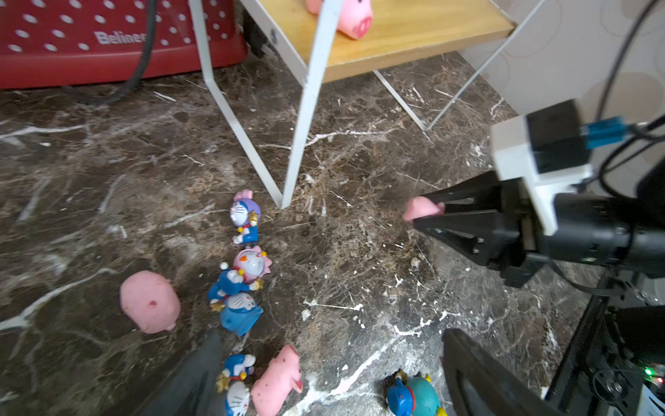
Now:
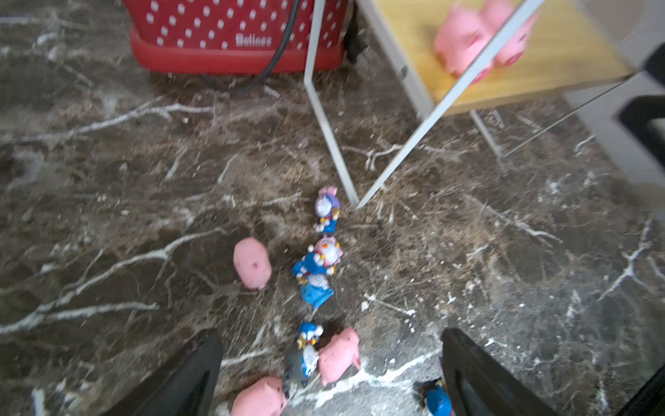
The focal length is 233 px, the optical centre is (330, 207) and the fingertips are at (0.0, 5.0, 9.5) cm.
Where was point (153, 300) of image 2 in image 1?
[7, 388]
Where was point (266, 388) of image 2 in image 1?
out of view
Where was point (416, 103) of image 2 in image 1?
[293, 69]
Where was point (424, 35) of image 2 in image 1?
out of view
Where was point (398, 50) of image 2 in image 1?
[264, 14]
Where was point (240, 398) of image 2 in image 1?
out of view
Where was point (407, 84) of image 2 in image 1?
[280, 50]
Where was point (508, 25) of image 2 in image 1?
out of view
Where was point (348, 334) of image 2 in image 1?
[284, 354]
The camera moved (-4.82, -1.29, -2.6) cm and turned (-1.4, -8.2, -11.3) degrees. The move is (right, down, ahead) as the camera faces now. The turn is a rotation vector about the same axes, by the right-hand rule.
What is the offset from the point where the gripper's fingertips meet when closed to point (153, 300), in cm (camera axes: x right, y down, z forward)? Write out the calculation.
Match in image 1: (7, 388)
Lens distortion: small
Corrected for the turn = (7, 388) rotated by (1.4, 8.2, 11.3) degrees = (70, 299)
Shift in x = 70 - 153 = -83 px
Pixels from centre = 70 - 330 = -260 px
Depth = (focal length × move right - pixels from centre × move ahead) / shift = (233 × (-4.82) - (-260) × (-2.6)) / (-83) = (-1123.06 - 676) / (-83) = -1799.06 / (-83) = 21.7 cm
Right of the camera ≈ -16.5 cm
Down from the camera ≈ 8.1 cm
Offset = (right, down, depth) - fingertips = (-16.5, 8.1, 21.7) - (0.0, 5.0, 9.5) = (-16.5, 3.1, 12.2) cm
Between the fingers? no
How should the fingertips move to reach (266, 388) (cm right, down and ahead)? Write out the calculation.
Match in image 1: out of view, so can't triangulate
Estimated depth ≈ 19.1 cm
Right of the camera ≈ -5.3 cm
Down from the camera ≈ 13.9 cm
Offset = (right, down, depth) - fingertips = (-5.3, 13.9, 19.1) - (0.0, 5.0, 9.5) = (-5.3, 8.9, 9.6) cm
Between the fingers? no
